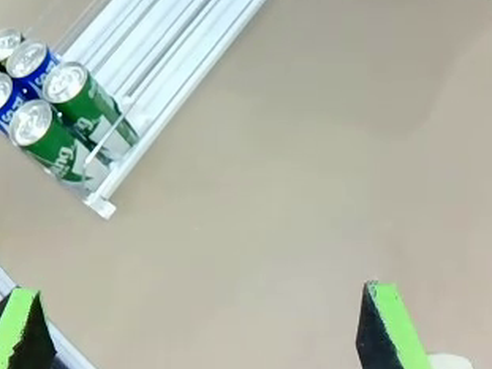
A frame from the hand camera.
Set the gripper width for the green can @ (86, 106): how wide is it? Answer in m. Return JSON.
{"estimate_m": 0.05}

